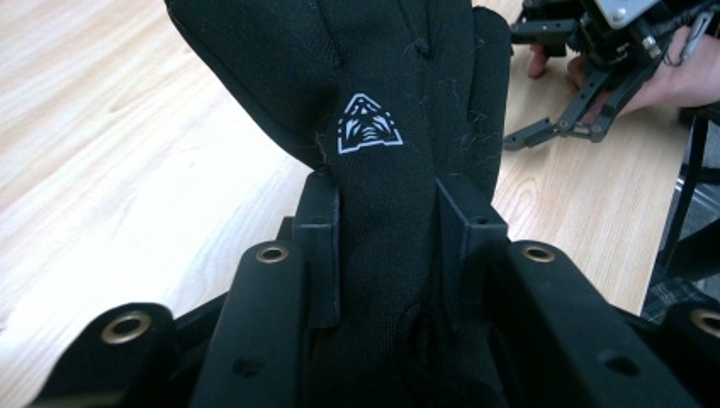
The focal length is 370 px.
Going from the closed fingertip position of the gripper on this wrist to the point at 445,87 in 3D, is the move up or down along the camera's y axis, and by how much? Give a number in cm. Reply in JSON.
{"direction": "up", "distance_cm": 3.8}

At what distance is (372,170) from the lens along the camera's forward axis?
0.312 feet

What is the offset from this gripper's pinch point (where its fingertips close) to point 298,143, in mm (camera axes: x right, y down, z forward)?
(-30, -22, 9)

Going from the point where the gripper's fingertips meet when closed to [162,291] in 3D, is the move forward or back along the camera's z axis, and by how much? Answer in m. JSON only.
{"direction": "forward", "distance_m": 0.123}

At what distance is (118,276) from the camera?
234mm

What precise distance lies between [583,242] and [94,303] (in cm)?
35.4

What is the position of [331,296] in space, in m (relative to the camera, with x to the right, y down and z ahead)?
(-0.006, 0.021, 0.084)

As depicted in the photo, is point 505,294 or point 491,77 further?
point 491,77

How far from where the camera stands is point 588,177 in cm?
32.1

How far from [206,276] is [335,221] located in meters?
0.192

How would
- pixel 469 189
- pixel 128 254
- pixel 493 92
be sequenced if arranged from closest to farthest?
pixel 469 189, pixel 493 92, pixel 128 254

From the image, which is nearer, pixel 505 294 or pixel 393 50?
pixel 505 294

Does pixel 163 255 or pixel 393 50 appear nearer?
pixel 393 50

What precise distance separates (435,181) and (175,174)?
226mm

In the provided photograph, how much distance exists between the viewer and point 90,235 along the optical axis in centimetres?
24.0

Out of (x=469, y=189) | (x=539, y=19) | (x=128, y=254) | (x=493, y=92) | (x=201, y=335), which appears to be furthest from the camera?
(x=539, y=19)

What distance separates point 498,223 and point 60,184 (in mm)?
289

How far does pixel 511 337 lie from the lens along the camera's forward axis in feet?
0.231

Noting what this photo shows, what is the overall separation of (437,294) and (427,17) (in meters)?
0.084

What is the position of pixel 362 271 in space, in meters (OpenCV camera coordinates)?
(0.001, 0.016, 0.089)

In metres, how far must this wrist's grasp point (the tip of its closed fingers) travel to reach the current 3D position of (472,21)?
0.069

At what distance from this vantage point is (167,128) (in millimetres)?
276

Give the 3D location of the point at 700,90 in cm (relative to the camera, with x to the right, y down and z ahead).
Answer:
(26.5, -8.8, 28.6)

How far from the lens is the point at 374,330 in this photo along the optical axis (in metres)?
0.085

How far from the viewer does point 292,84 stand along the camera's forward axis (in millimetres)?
103

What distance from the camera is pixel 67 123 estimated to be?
26.6 cm

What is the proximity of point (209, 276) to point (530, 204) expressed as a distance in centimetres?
25.1
